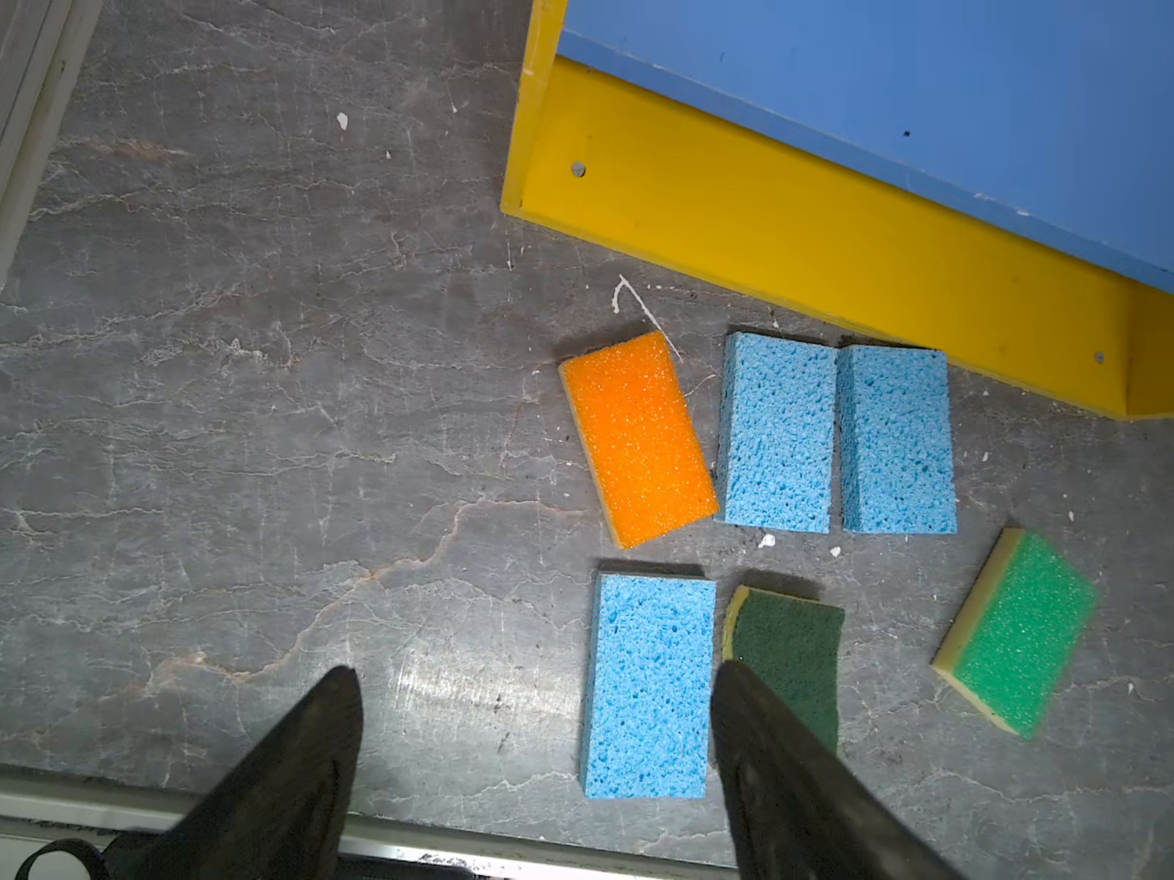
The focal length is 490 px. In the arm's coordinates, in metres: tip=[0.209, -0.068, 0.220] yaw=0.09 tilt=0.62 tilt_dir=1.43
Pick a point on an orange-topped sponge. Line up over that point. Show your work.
Orange-topped sponge: at (621, 383)
Spot straight below the gripper: (479, 555)
Error right in the picture ≈ 0.085 m
Error up in the picture ≈ 0.099 m
Picture right, in the arm's axes = (cos(yaw), sin(yaw)) = (cos(0.09), sin(0.09)) = (0.996, 0.090)
Picture up, in the arm's axes = (-sin(yaw), cos(yaw)) = (-0.090, 0.996)
Move = error right * picture right + error up * picture up = 0.085 * (0.996, 0.090) + 0.099 * (-0.090, 0.996) = (0.076, 0.106) m
New position = tip + move = (0.209, -0.068) + (0.076, 0.106) = (0.285, 0.038) m
Distance to move = sqrt(0.076^2 + 0.106^2) = 0.130 m
Already lined up (within 0.02 m)? 0.130 >= 0.02, so no
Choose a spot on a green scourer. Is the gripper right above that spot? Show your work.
Green scourer: at (1007, 649)
Spot straight below the gripper: (479, 555)
Error right in the picture ≈ 0.355 m
Error up in the picture ≈ -0.065 m
Picture right, in the arm's axes = (cos(yaw), sin(yaw)) = (cos(0.09), sin(0.09)) = (0.996, 0.090)
Picture up, in the arm's axes = (-sin(yaw), cos(yaw)) = (-0.090, 0.996)
Move = error right * picture right + error up * picture up = 0.355 * (0.996, 0.090) + (-0.065) * (-0.090, 0.996) = (0.359, -0.033) m
New position = tip + move = (0.209, -0.068) + (0.359, -0.033) = (0.568, -0.101) m
Distance to move = sqrt(0.359^2 + (-0.033)^2) = 0.361 m
Lined up (within 0.02 m)? 0.361 >= 0.02, so no
